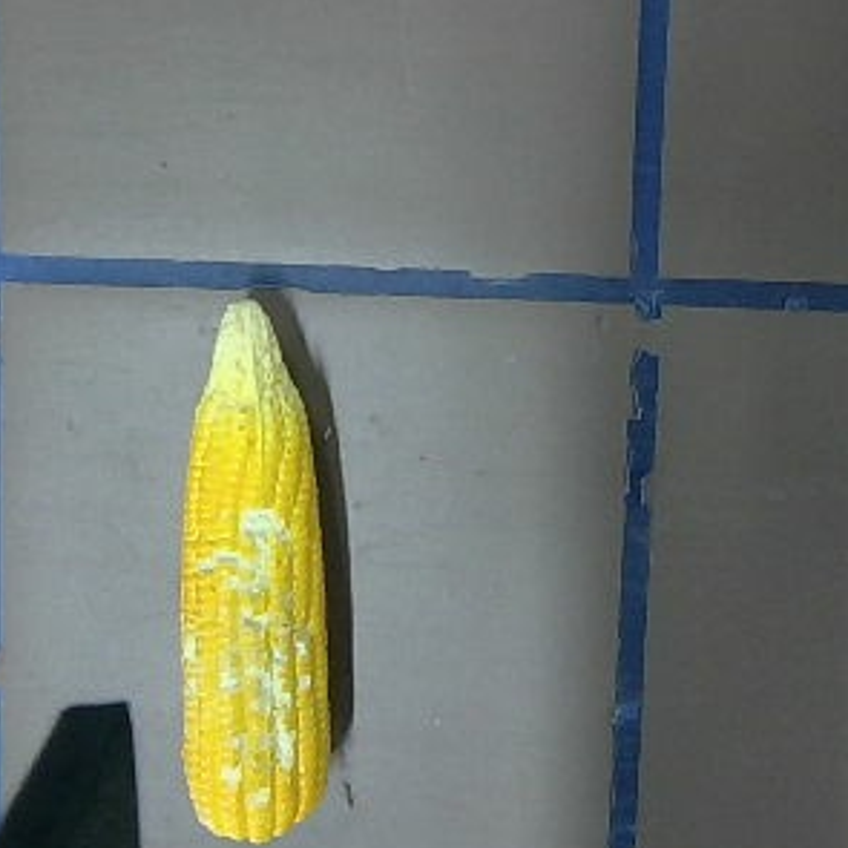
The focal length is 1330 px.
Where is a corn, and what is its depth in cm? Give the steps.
Pixel: (257, 685)
Edges: (245, 300), (259, 840)
Apparent span = √((259 − 245)² + (840 − 300)²) = 540 px
True span ≈ 18.9 cm
Distance = focal length × true span ÷ apparent span = 1330 × 18.9 ÷ 540 = 46.5 cm
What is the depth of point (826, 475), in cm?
47.7
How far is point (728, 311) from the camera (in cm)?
47.2
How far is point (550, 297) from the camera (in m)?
0.48
